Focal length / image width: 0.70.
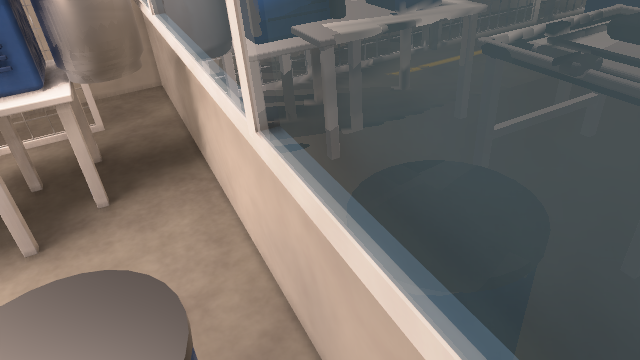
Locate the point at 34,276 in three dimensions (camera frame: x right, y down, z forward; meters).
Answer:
(-1.271, 0.430, 2.003)

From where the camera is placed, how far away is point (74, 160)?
290.6 cm

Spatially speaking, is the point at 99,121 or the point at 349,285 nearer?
the point at 349,285

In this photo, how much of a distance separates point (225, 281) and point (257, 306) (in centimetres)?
21.0

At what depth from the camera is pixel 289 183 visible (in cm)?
74.5

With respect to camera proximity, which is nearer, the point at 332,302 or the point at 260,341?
the point at 332,302

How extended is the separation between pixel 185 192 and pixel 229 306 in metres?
0.921

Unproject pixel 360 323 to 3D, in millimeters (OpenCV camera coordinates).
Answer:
(96, 340, 1065)

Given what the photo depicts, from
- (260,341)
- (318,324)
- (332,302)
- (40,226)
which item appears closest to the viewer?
(332,302)

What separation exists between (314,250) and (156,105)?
280.7cm

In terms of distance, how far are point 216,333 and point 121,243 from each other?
793mm

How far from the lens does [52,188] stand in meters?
2.631

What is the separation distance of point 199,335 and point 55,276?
810mm

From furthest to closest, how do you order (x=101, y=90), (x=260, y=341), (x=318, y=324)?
(x=101, y=90) → (x=260, y=341) → (x=318, y=324)

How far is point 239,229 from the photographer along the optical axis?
7.147ft

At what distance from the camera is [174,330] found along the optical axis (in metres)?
0.966

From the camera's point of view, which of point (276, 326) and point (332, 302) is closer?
point (332, 302)

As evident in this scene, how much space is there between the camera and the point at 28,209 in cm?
246.3

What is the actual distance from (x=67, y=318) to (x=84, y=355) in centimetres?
13.1

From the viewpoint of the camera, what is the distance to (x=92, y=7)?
6.501ft

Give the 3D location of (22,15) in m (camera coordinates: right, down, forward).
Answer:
(-1.434, -0.793, 2.170)

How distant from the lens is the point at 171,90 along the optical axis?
3.404m

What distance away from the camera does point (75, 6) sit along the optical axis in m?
1.952
